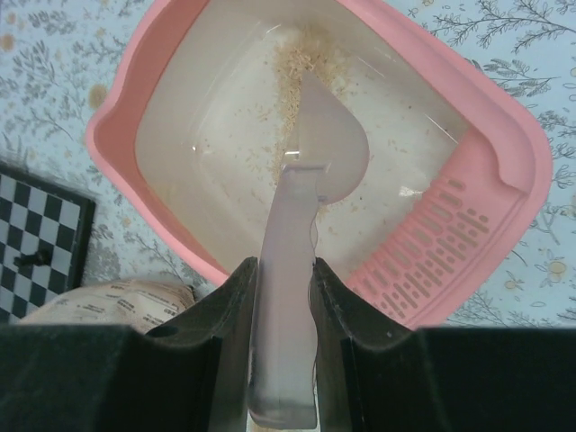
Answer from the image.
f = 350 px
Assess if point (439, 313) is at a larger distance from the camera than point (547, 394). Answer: yes
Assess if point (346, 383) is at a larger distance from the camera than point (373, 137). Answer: no
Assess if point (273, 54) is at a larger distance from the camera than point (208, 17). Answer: yes
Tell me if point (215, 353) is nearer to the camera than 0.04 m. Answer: no
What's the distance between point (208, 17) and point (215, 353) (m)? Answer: 0.368 m
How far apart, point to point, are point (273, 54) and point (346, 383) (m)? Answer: 0.420 m
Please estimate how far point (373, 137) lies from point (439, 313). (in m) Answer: 0.191 m
